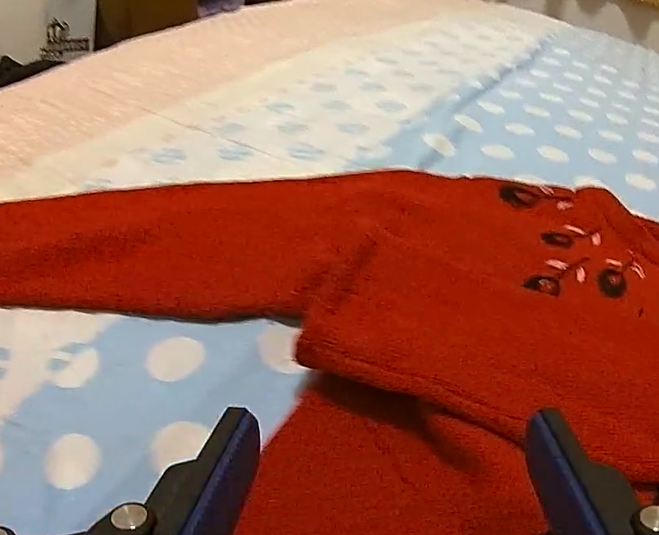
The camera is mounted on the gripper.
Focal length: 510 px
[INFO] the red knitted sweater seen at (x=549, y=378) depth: 7.9 inches
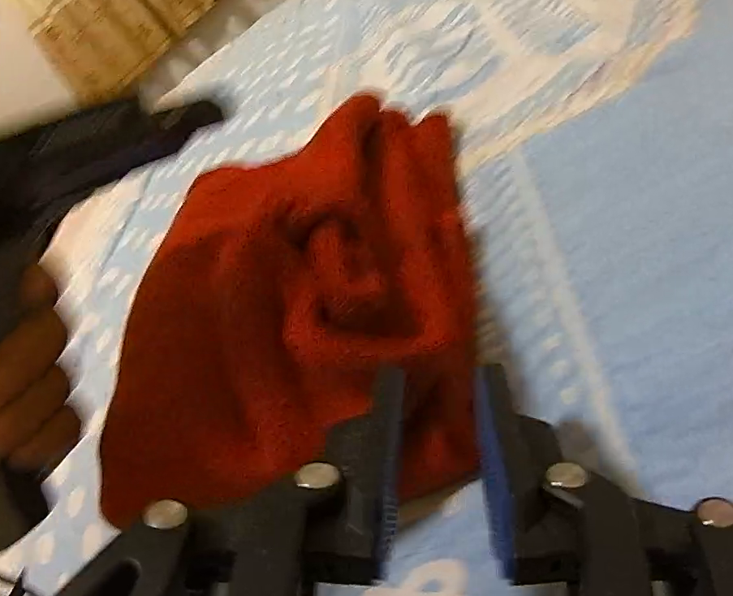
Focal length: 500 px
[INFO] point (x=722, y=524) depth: 2.3 inches
